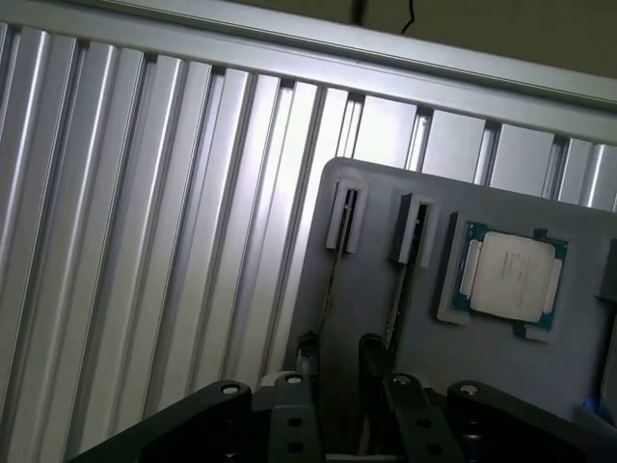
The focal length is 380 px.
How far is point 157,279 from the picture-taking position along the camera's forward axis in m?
0.21

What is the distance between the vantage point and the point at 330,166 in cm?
21.0

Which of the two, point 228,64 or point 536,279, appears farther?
point 228,64

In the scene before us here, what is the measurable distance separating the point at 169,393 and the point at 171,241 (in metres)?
0.09

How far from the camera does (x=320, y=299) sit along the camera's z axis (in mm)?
208

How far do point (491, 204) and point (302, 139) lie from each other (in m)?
0.11

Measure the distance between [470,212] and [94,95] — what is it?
0.728 feet

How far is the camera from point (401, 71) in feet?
0.71

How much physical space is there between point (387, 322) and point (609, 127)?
16.9 cm

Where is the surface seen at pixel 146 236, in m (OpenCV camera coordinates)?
(-0.092, 0.000, 0.214)

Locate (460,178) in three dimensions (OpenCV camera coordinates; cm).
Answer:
(8.6, -3.2, 21.3)

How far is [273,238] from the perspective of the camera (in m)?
0.21

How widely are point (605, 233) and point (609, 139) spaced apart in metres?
0.06

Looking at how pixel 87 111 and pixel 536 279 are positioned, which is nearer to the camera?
pixel 536 279

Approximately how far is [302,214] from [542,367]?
0.512 ft

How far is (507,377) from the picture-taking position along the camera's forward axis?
205mm

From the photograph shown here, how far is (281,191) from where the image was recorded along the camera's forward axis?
0.21 meters

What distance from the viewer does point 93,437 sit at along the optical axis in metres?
0.21

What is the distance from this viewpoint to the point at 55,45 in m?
0.22

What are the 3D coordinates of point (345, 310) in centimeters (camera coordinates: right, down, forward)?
(2.1, 4.0, 20.7)
